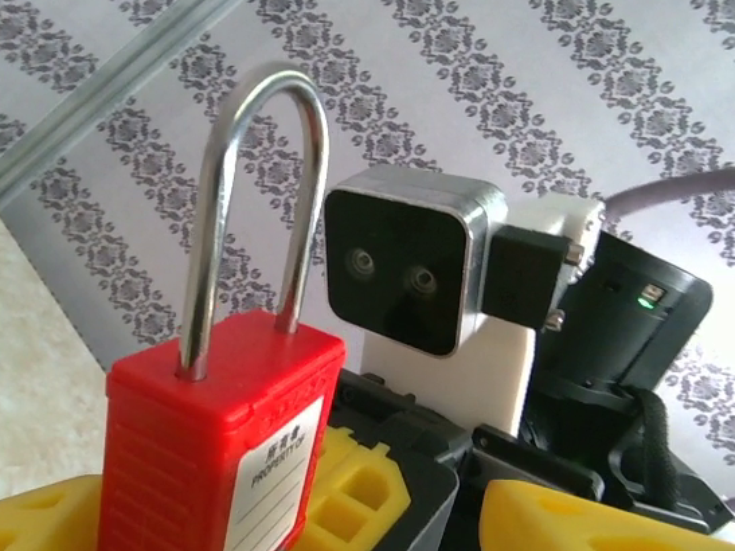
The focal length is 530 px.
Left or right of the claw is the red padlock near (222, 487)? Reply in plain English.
To line up with the red padlock near (222, 487), the gripper must shift left.
